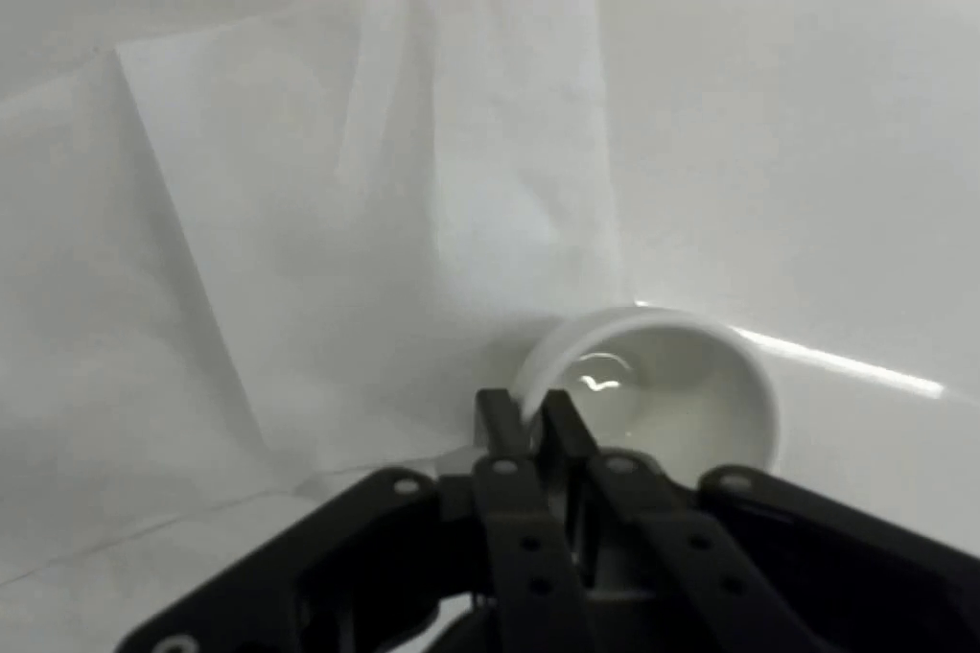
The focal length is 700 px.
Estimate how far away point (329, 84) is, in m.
0.180
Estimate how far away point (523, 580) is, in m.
0.091
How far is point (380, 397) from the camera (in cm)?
21.3
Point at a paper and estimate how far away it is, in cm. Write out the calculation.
Location: (376, 130)
Edge pixels: (197, 267), (607, 178)
Apparent size = √((607 - 197)² + (267 - 178)²) = 420 px
Real size ≈ 11.4 cm
Depth = focal length · real size / apparent size = 700 · 11.4 / 420 = 19.0 cm
